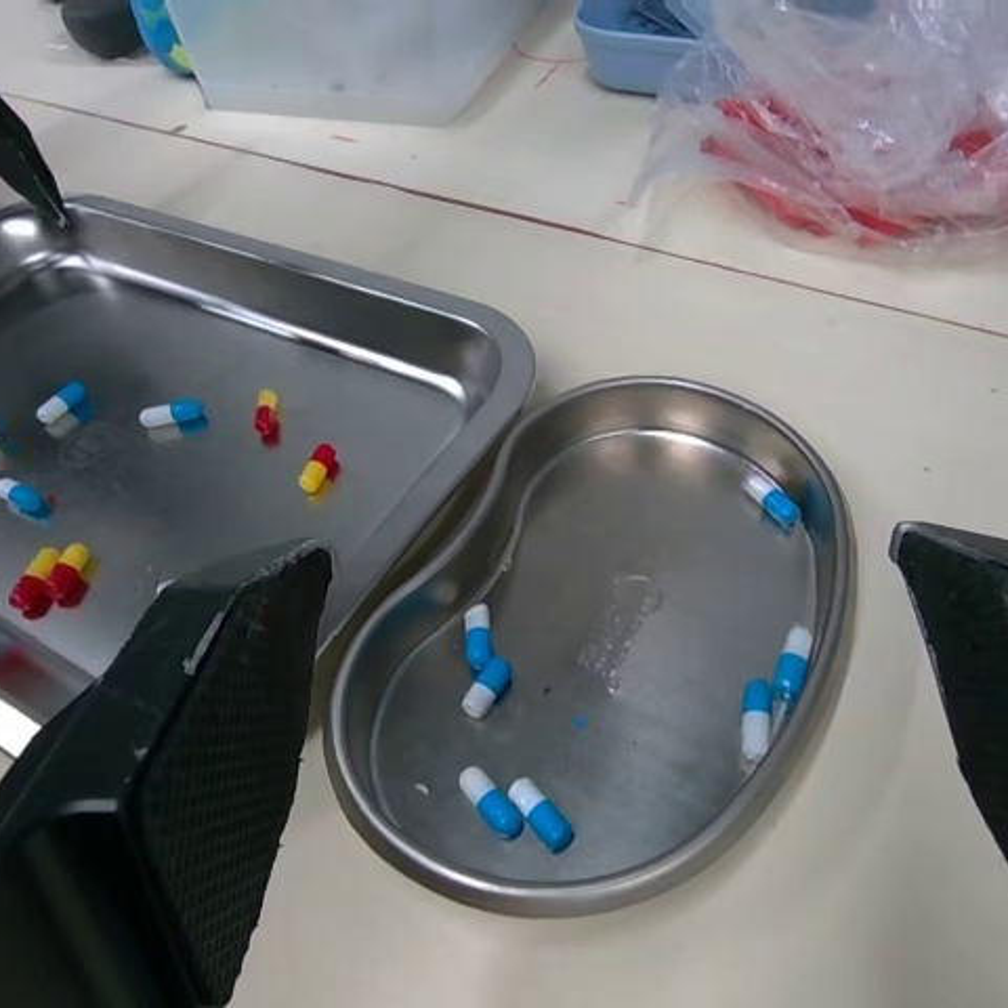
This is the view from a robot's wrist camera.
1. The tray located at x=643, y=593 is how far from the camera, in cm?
The depth is 24.7 cm.
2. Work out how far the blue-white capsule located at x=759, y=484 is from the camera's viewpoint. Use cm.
I'd say 26.5 cm.
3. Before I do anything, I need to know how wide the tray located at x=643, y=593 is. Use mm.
Best guess: 111 mm.
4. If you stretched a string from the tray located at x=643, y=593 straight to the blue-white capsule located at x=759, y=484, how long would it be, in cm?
The distance is about 5.4 cm.
